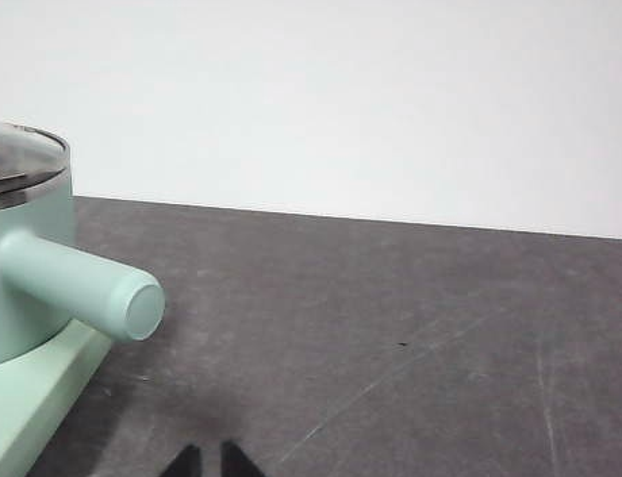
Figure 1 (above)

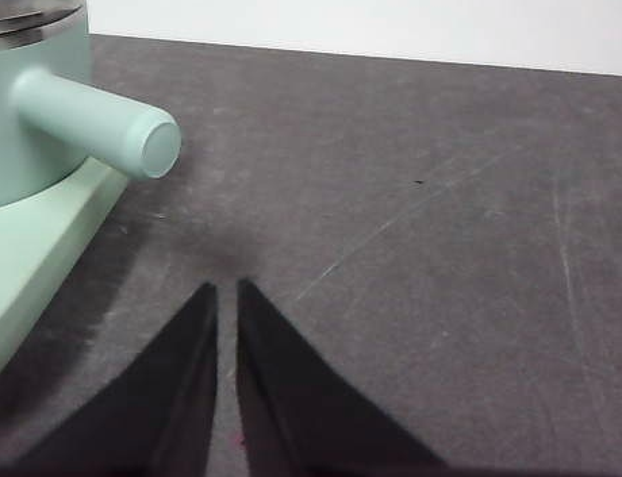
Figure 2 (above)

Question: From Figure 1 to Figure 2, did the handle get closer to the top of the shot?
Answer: yes

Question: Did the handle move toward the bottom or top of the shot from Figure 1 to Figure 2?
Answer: top

